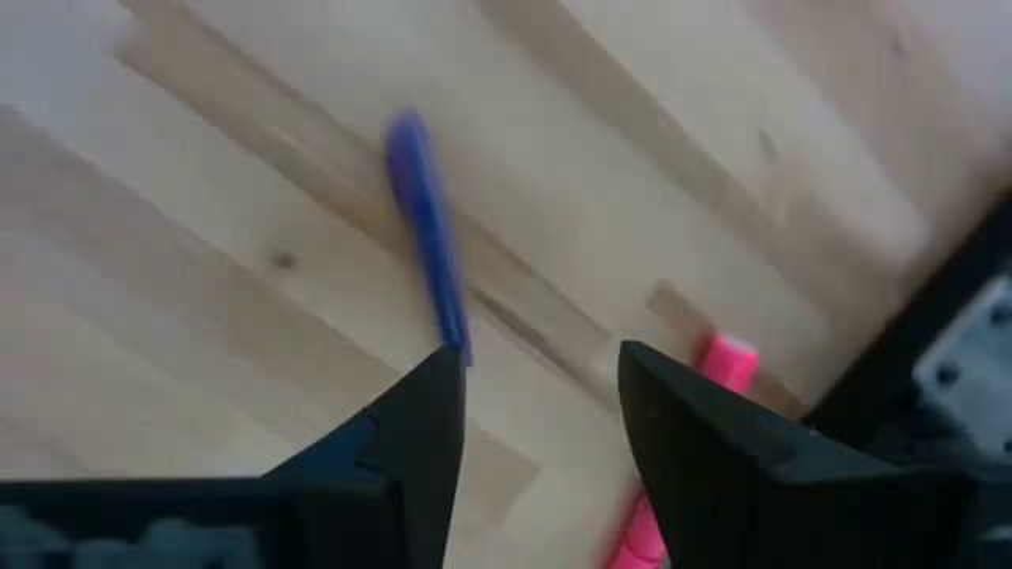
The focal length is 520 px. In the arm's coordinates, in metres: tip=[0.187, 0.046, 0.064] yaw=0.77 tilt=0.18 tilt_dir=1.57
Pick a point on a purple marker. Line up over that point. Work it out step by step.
Purple marker: pixel (426, 236)
Going straight down, the gripper lands at: (507, 284)
Gap right in the image ≈ -0.028 m
Gap up in the image ≈ 0.017 m
Image right, in the arm's axes = (cos(yaw), sin(yaw)) = (cos(0.77), sin(0.77)) = (0.718, 0.696)
Image up, in the arm's axes = (-sin(yaw), cos(yaw)) = (-0.696, 0.718)
Move = gap right × image right + gap up × image up = -0.028 × (0.718, 0.696) + 0.017 × (-0.696, 0.718) = (-0.032, -0.007) m
New position = tip + move = (0.187, 0.046) + (-0.032, -0.007) = (0.155, 0.039) m
Distance to move = √((-0.032)² + (-0.007)²) = 0.033 m
Already lined up (within 0.02 m)? 0.033 ≥ 0.02, so no
